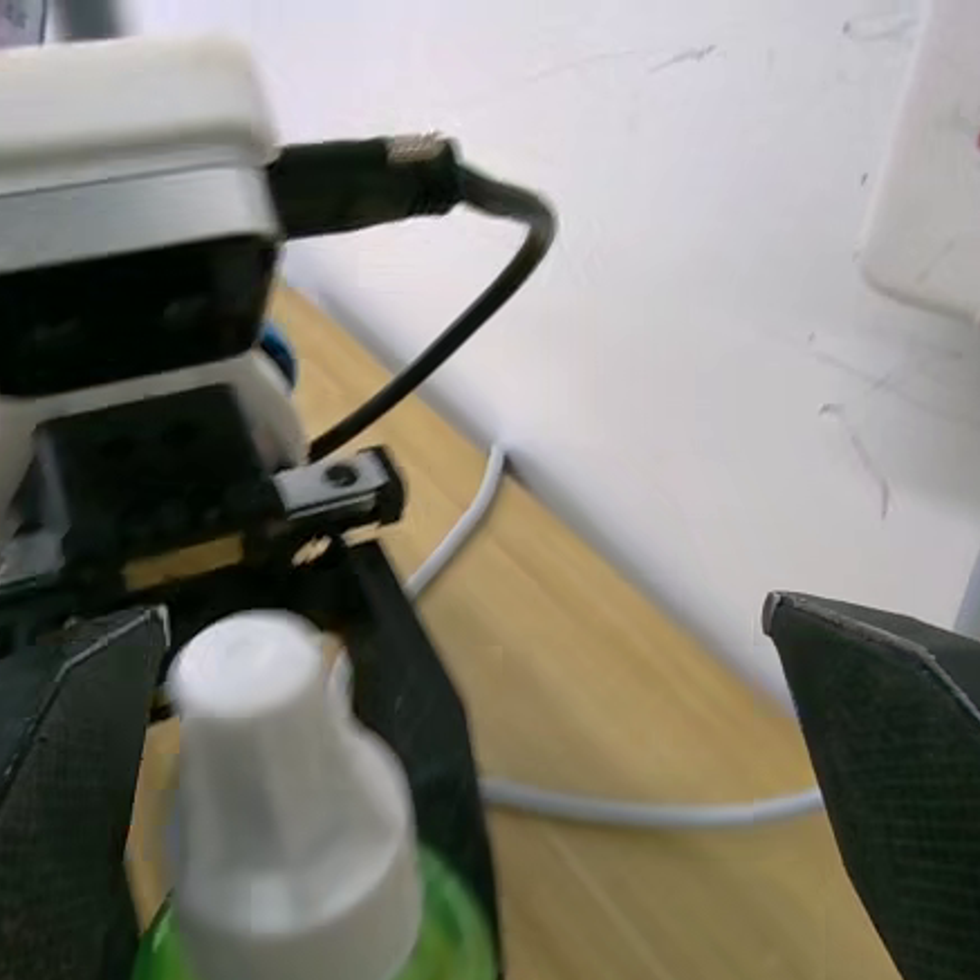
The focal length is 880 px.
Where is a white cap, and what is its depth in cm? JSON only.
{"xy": [297, 909], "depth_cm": 8.9}
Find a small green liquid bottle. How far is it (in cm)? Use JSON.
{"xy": [317, 947], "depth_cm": 9.0}
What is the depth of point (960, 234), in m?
0.188
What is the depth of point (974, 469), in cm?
23.5
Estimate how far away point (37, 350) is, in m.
0.121
